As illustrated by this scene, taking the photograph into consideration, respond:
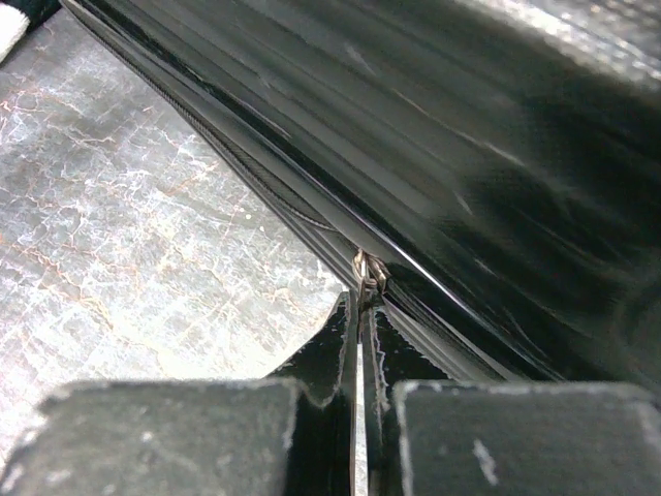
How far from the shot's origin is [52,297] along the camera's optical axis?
0.908 ft

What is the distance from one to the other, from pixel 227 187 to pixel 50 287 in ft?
0.397

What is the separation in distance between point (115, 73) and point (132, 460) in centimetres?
41.0

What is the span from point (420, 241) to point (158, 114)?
0.305 metres

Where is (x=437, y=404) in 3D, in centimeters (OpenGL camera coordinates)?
(0.8, -1.2, -3.2)

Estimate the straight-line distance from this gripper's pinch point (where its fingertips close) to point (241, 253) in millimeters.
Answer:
142

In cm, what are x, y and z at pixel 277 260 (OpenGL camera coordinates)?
(-3.1, -0.8, -26.9)

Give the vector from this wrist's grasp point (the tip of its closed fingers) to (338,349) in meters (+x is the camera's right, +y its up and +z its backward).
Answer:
(-0.009, -0.004, 0.056)

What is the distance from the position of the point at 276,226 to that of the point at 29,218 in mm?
167

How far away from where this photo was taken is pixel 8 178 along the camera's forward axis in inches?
12.98

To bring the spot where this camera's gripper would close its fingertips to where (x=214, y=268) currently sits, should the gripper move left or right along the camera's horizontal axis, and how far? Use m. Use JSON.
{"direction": "left", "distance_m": 0.079}

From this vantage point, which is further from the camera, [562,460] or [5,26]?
[5,26]

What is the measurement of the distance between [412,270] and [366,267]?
0.011m

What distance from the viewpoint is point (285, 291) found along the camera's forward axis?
10.19 inches

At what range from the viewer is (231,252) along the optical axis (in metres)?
0.276

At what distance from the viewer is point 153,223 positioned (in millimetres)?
294

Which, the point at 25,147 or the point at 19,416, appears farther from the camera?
the point at 25,147

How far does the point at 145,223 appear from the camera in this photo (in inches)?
11.63

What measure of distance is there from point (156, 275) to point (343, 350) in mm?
210

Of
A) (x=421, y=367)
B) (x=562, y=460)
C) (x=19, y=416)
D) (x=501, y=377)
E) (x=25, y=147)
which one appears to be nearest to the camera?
(x=562, y=460)

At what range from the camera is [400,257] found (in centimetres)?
10.2

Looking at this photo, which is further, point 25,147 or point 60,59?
point 60,59

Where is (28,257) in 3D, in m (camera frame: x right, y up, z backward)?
(-0.188, -0.006, -0.293)

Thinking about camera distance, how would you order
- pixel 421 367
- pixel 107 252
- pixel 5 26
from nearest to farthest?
pixel 421 367
pixel 107 252
pixel 5 26

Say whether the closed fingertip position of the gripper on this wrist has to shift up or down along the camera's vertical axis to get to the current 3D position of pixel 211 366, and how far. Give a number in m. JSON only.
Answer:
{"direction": "down", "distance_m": 0.046}

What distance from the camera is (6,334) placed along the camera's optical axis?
0.880 ft

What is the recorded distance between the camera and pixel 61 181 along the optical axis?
12.69 inches
